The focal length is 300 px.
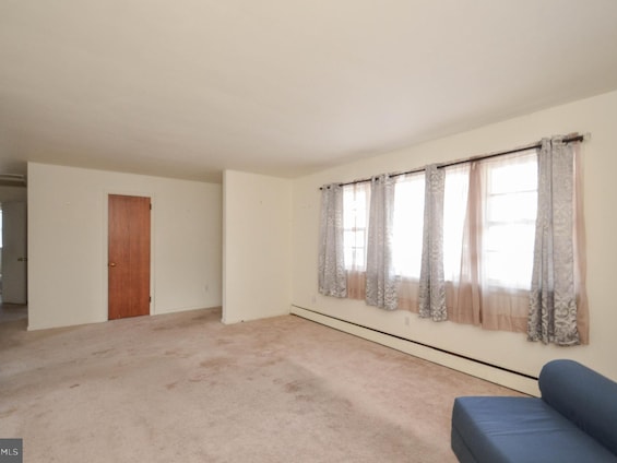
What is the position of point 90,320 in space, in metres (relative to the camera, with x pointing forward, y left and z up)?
(4.85, 3.63, -1.48)

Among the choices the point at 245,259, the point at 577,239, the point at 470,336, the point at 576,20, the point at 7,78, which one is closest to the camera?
the point at 576,20

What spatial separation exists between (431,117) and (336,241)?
7.63 feet

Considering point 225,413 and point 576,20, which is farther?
point 225,413

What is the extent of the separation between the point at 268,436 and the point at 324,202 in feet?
11.5

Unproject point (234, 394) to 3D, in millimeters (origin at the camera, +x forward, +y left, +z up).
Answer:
(2655, 666, -1454)

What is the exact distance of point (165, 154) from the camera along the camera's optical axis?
410 centimetres

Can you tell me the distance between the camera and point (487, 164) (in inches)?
121

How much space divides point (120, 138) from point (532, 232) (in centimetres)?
437

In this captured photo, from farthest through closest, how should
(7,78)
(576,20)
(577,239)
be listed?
1. (577,239)
2. (7,78)
3. (576,20)

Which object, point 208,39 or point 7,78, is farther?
point 7,78

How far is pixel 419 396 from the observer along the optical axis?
269 cm

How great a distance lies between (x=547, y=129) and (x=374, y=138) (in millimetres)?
1568

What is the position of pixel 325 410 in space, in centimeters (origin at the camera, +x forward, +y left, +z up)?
(245, -14, -145)

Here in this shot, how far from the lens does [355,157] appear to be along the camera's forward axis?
4.37 meters

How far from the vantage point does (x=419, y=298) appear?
3.55 m

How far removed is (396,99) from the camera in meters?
2.54

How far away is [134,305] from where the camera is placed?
5270mm

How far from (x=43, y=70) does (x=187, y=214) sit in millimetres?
4024

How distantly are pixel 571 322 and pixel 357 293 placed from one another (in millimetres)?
2407

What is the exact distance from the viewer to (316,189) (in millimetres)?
5318

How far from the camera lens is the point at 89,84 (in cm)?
221

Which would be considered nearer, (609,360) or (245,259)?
(609,360)
